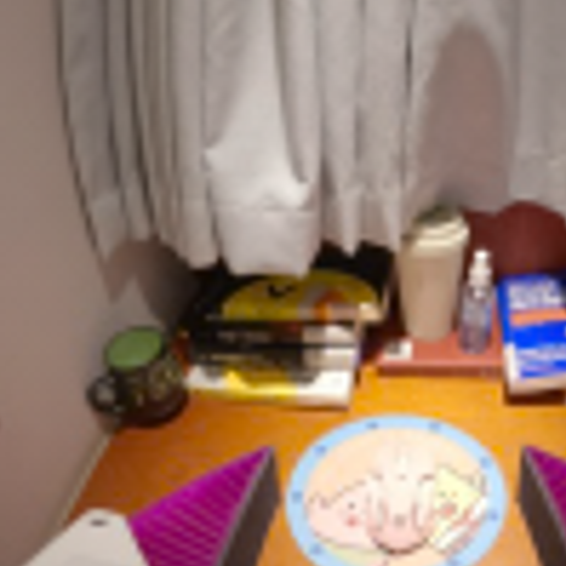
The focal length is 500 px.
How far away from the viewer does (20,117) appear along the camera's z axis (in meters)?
0.431

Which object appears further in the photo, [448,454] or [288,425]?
[288,425]

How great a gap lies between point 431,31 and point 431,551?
1.550 feet

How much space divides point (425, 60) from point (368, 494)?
42.0 cm

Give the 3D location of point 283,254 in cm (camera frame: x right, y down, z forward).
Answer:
(-0.1, -2.7, 47.2)

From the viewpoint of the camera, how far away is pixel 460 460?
0.474 m

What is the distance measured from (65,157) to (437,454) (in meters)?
0.513

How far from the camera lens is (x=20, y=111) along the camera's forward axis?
0.429 m

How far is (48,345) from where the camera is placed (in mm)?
502

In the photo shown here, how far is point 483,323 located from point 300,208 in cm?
26.6

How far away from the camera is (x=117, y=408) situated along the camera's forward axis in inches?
22.74

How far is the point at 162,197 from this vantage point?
53.0 cm

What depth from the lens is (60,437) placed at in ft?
1.672

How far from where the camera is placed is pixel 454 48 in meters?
0.403

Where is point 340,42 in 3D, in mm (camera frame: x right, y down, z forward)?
(42, -209, 399)

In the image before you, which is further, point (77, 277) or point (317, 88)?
point (77, 277)

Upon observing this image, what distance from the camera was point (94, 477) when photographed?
0.541 m

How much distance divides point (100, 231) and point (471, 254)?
483mm

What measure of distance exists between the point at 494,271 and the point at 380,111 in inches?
13.43

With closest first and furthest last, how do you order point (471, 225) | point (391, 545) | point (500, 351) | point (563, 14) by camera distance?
point (391, 545), point (563, 14), point (500, 351), point (471, 225)

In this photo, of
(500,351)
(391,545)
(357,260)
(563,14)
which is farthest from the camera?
(357,260)

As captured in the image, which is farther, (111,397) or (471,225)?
(471,225)

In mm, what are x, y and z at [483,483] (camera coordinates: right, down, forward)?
(191, 204, 445)
